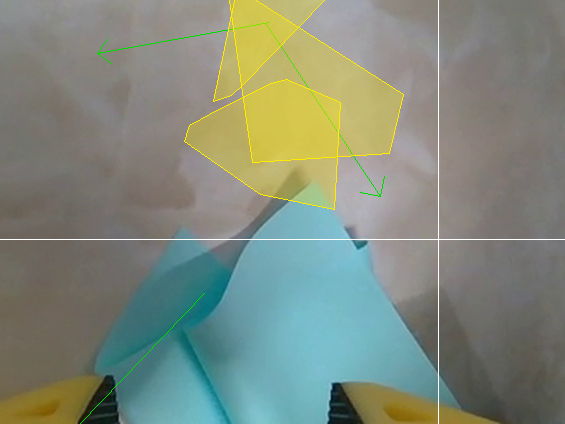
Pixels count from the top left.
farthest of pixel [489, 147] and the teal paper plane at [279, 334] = Pixel [489, 147].
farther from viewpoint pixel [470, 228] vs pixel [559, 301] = Pixel [559, 301].
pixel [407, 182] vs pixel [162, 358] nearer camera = Pixel [162, 358].
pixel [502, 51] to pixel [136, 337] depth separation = 6.8 cm.
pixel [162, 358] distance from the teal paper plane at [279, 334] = 2.5 cm.
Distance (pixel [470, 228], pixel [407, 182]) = 2.8 cm.
